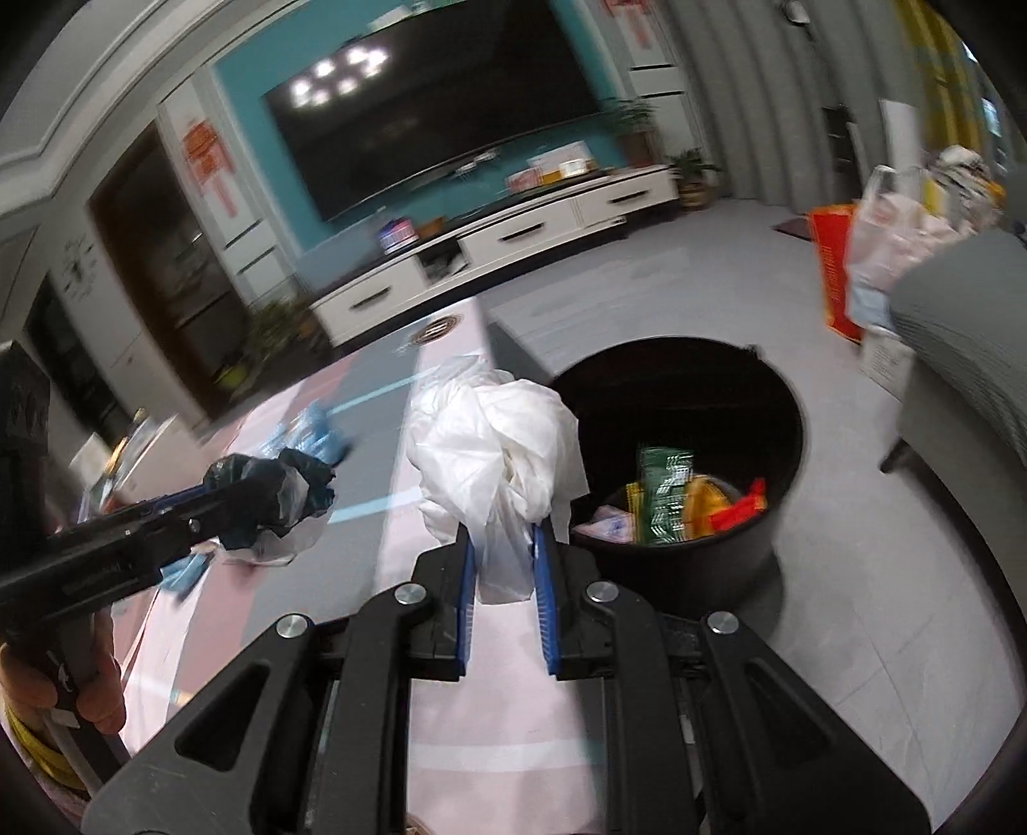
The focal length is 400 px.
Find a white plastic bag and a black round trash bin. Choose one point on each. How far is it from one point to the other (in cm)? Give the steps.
White plastic bag: pixel (493, 448), depth ≈ 12.0 cm
Black round trash bin: pixel (707, 398), depth ≈ 34.9 cm
Offset across the image ≈ 19.9 cm
Depth offset = 34.9 − 12.0 = 22.9 cm
Total distance = √(offset across the image² + depth offset²) = √(19.9² + 22.9²) = 30.3 cm
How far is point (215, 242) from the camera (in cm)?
175.4
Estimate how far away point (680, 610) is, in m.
0.254
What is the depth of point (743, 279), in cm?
121.0
